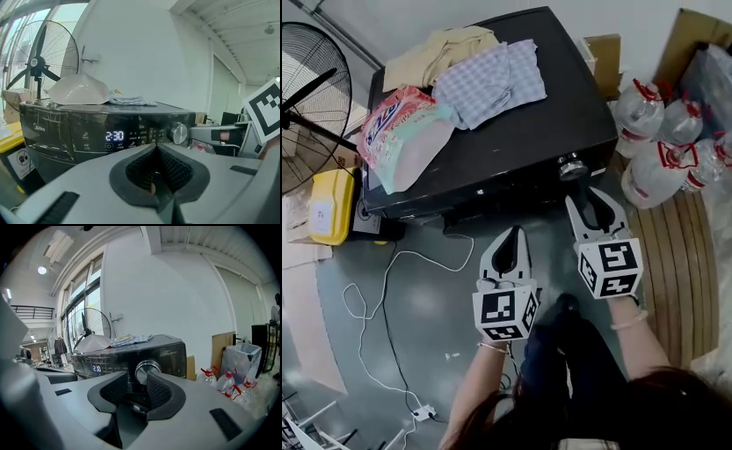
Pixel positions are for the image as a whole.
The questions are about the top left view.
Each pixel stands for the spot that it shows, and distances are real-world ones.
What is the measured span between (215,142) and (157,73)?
994 millimetres

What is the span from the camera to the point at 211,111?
1700 millimetres

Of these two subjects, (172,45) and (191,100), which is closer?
(172,45)

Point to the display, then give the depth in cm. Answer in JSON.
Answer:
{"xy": [115, 135], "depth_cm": 18.3}

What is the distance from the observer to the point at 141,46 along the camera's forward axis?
804mm

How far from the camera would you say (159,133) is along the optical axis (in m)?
0.22

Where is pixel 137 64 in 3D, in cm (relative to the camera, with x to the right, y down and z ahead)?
(-4.4, -52.8, 85.2)

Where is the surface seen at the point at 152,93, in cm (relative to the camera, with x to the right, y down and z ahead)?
(15.2, -22.3, 99.0)

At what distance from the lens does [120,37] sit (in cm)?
71.5

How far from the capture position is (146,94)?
973mm

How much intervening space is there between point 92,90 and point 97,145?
0.516 ft

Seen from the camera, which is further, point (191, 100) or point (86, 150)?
point (191, 100)

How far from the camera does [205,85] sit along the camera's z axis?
124.2cm

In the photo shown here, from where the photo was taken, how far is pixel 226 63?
1.46 m

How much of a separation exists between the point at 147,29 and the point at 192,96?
3.946 ft

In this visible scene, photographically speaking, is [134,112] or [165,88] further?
[165,88]

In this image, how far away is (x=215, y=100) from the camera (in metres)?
1.67

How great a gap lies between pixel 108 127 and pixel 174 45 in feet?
4.34
